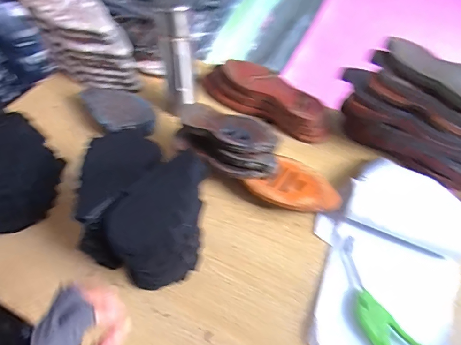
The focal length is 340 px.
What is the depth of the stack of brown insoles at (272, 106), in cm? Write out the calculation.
Edge pixels: (206, 75), (327, 132)
Actual size ≈ 30.7 cm
Size in pixels = √((327 − 206)² + (132 − 75)²) = 134 px
Distance from the camera = focal length × actual size / size in pixels = 340 × 30.7 / 134 = 77.9 cm
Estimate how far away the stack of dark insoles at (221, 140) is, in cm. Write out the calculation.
Edge pixels: (176, 132), (277, 161)
Actual size ≈ 19.0 cm
Size in pixels = √((277 − 176)² + (161 − 132)²) = 105 px
Distance from the camera = focal length × actual size / size in pixels = 340 × 19.0 / 105 = 61.5 cm
